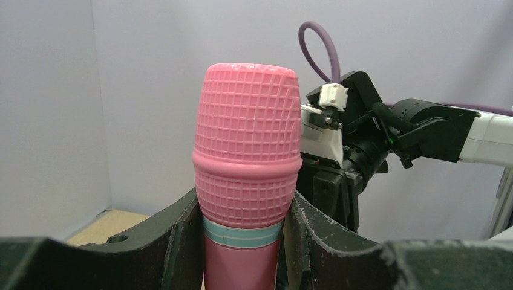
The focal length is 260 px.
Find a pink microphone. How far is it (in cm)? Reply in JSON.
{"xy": [246, 158], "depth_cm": 9.5}
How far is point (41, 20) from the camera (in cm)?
54.2
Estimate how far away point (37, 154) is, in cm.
57.0
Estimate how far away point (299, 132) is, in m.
0.109
